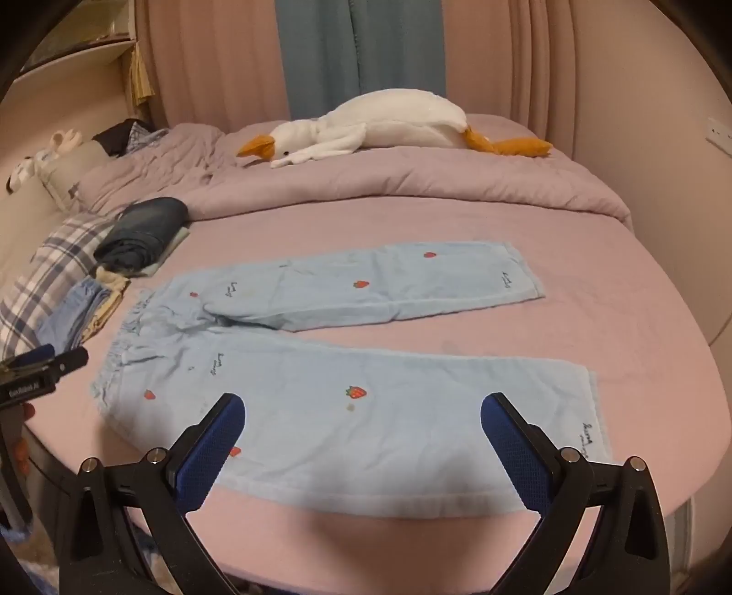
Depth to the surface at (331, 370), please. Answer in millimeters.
270 mm

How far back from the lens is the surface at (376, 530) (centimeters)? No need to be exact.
16 cm

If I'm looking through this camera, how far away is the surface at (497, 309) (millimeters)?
323 mm

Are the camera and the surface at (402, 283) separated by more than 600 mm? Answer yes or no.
no

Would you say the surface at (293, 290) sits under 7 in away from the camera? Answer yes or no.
no

